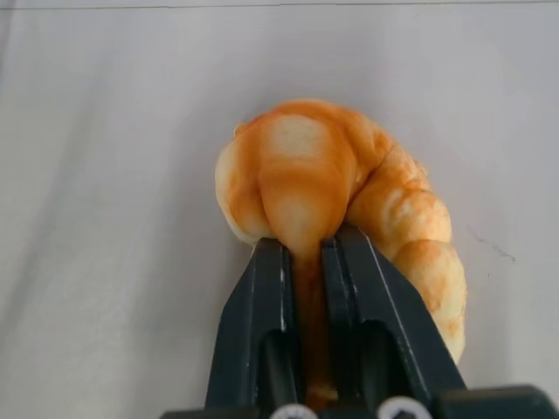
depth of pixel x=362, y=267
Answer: 7.0 cm
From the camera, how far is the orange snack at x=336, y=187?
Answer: 8.2 cm
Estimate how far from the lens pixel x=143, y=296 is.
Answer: 11.1 cm
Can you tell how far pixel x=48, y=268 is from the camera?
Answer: 11.5 cm
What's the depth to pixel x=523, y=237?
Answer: 11.3 cm
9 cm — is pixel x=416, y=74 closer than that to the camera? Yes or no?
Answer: no
